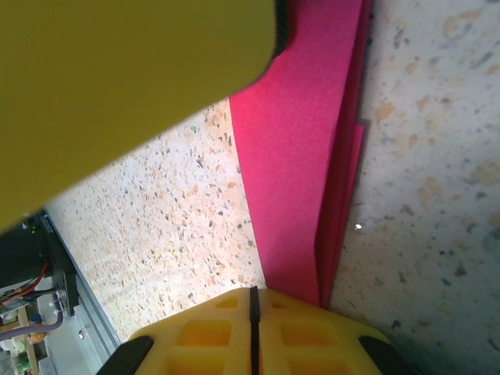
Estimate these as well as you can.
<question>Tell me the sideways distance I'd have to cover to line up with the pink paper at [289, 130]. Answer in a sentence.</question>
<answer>It's 0.008 m right.</answer>
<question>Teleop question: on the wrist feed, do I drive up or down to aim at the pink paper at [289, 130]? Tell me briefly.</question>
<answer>Up, in the image.</answer>
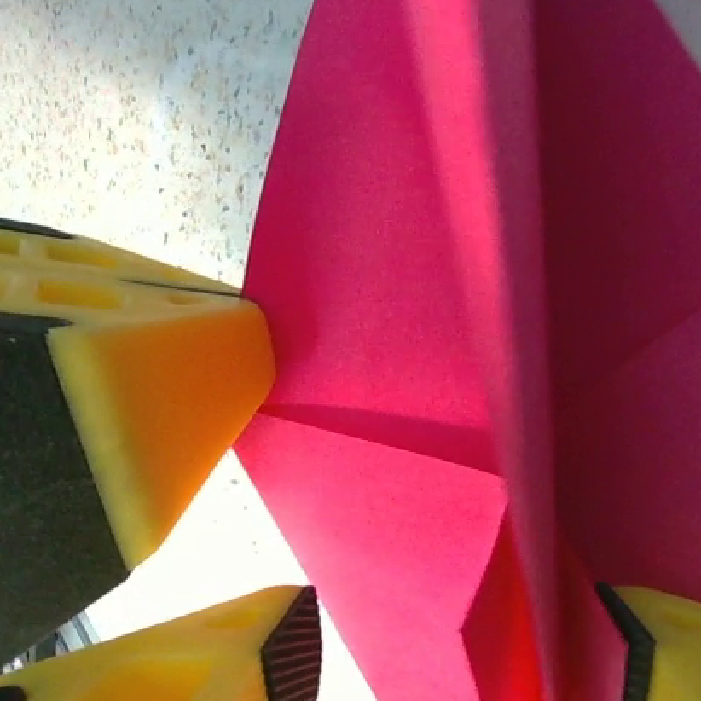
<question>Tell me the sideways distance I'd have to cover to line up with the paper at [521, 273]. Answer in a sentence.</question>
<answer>It's 0.009 m right.</answer>
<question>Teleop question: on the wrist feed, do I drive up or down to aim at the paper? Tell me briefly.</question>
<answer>Up, in the image.</answer>
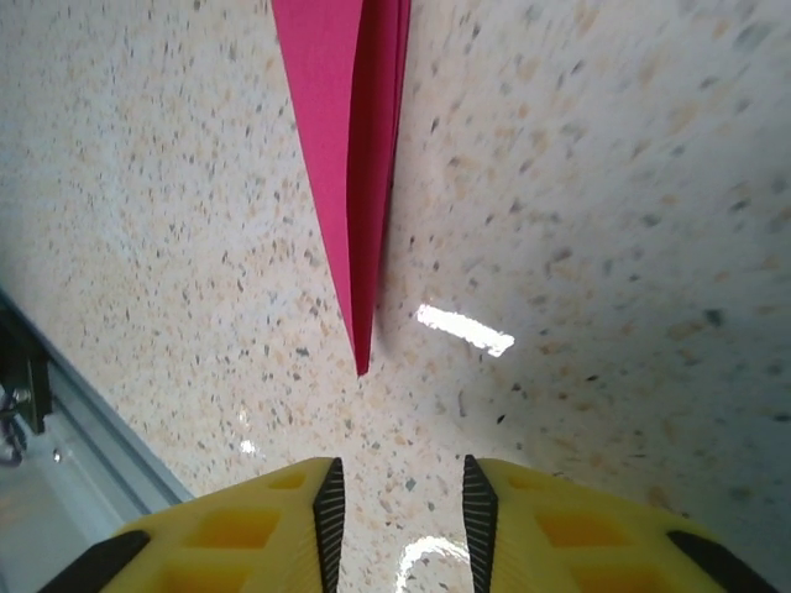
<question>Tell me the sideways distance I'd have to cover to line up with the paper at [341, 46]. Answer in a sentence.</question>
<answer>It's 0.014 m left.</answer>
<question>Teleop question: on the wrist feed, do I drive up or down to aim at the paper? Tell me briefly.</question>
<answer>Up, in the image.</answer>
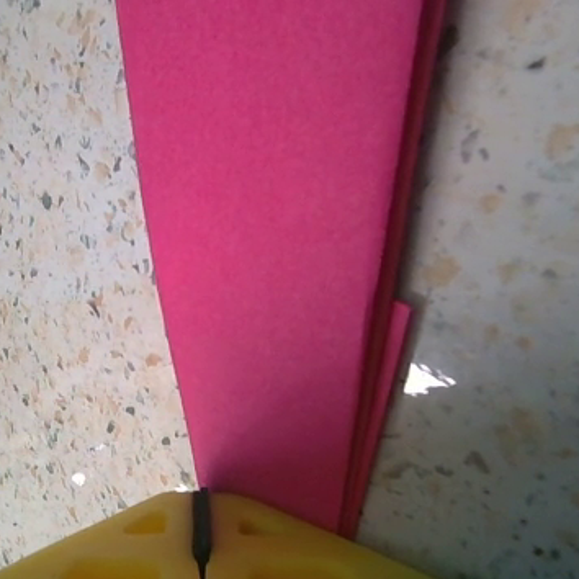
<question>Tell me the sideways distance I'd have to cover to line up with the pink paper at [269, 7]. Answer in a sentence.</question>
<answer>It's 0.007 m right.</answer>
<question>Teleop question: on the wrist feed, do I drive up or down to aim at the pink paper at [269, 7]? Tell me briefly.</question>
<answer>Up, in the image.</answer>
